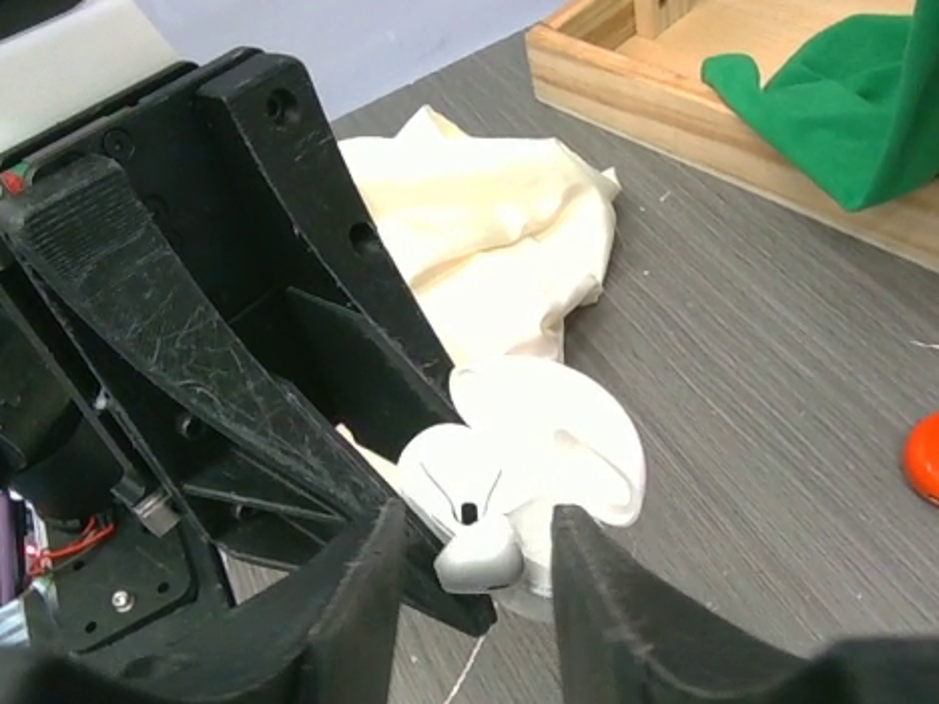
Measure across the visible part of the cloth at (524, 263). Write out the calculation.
Actual size ≈ 13.2 cm
Opposite edges: (462, 132), (563, 346)
Apparent size = sqrt((563 - 462)^2 + (346 - 132)^2) = 237 px
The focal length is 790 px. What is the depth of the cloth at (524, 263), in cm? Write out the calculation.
Depth = focal length * actual size / apparent size = 790 * 13.2 / 237 = 44.0 cm
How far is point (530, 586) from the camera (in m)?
0.151
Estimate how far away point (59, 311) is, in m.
0.149
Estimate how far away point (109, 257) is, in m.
0.143
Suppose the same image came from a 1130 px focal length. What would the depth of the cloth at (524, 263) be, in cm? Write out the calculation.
Depth = focal length * actual size / apparent size = 1130 * 13.2 / 237 = 62.9 cm
